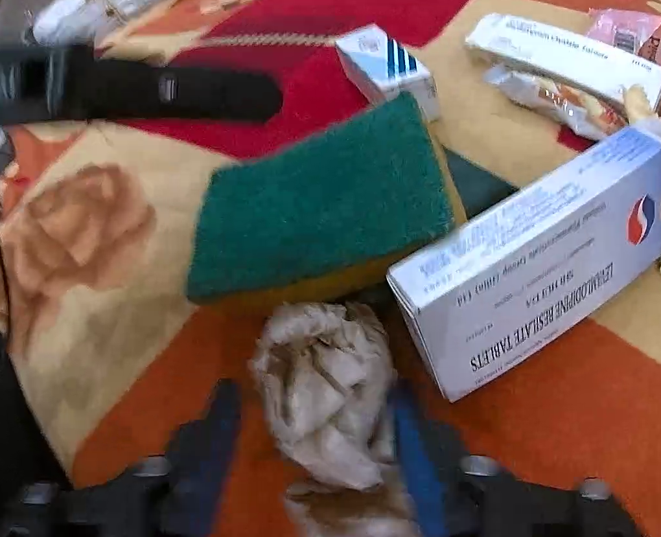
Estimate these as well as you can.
the spot at pixel (257, 258) vs the spot at pixel (316, 410) depth delta (mm): 22
the spot at pixel (45, 309) vs the sponge at (324, 199) depth delta (mm): 71
the spot at pixel (164, 155) vs the spot at pixel (500, 100) depth delta (mm): 51
the spot at pixel (291, 270) camera range (mm): 119
